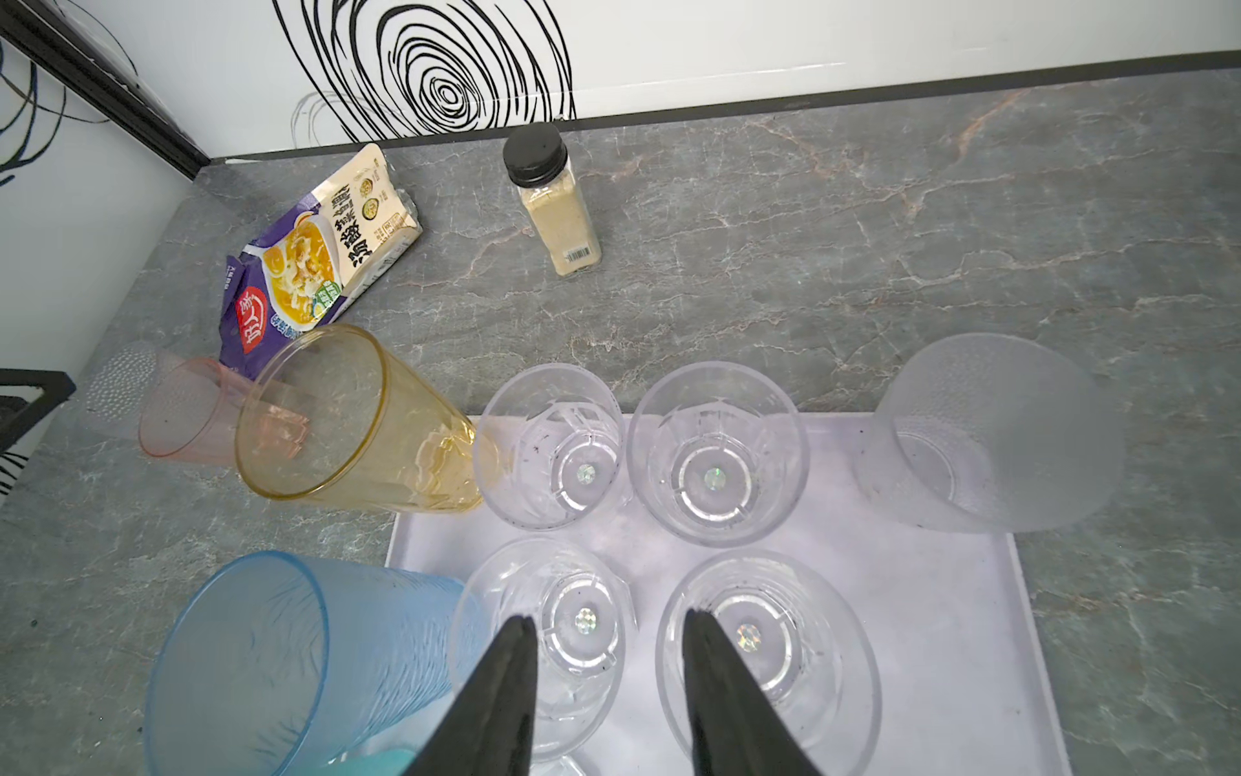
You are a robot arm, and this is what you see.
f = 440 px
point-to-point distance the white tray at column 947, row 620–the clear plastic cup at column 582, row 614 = 20.3 cm.
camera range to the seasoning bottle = 28.5 cm.
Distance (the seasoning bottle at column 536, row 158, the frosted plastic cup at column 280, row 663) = 29.7 cm.
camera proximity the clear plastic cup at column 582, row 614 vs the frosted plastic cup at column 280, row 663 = The frosted plastic cup.
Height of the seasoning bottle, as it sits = 10.6 cm.
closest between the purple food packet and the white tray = The white tray.
